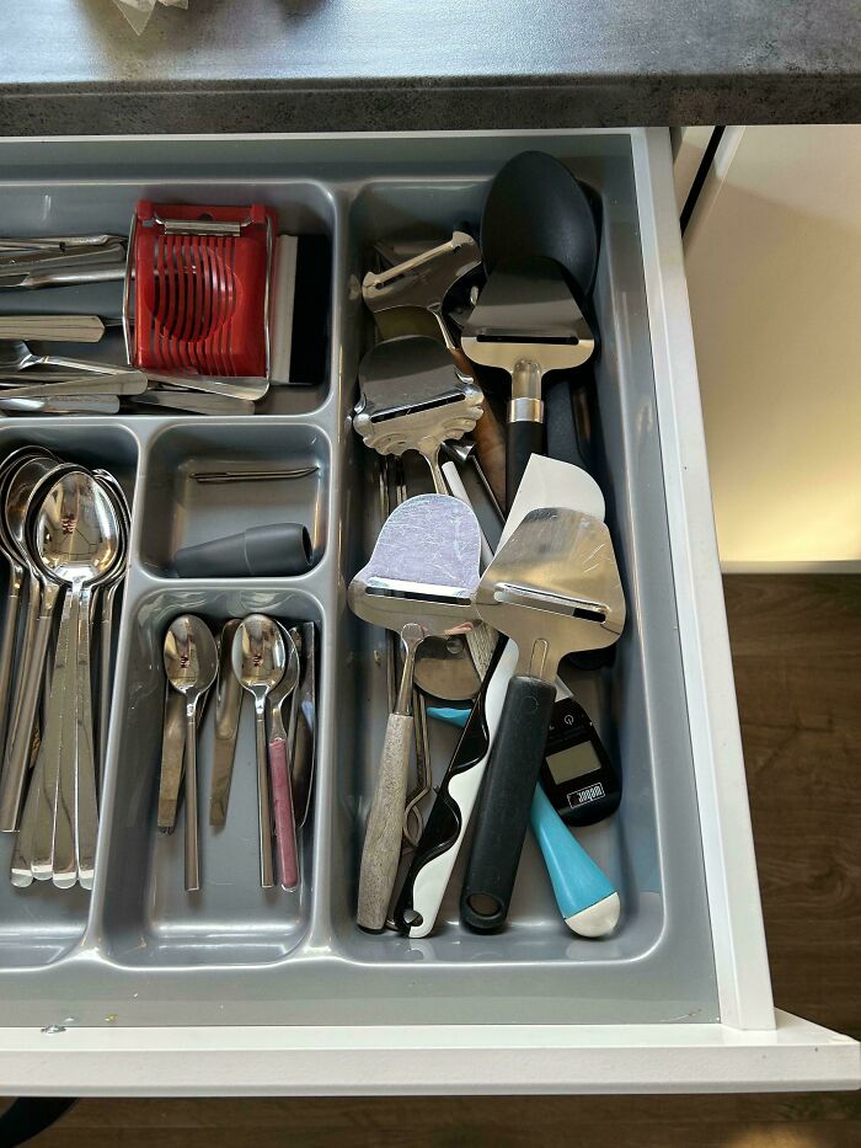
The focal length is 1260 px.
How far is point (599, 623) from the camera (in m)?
0.561
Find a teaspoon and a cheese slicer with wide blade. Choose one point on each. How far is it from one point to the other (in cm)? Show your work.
Teaspoon: pixel (191, 685), depth: about 61.7 cm
Cheese slicer with wide blade: pixel (417, 609), depth: about 59.4 cm
Gap in the image plane: about 11.8 cm
Depth gap = 61.7 - 59.4 = 2.3 cm
Straight-line distance = sqrt(gap in the image plane^2 + depth gap^2) = sqrt(11.8^2 + 2.3^2) = 12.0 cm
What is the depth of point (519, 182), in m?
0.628
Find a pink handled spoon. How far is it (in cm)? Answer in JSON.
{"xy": [283, 769], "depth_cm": 59.3}
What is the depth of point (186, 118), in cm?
55.8
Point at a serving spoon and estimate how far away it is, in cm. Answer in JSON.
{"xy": [71, 758], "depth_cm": 60.2}
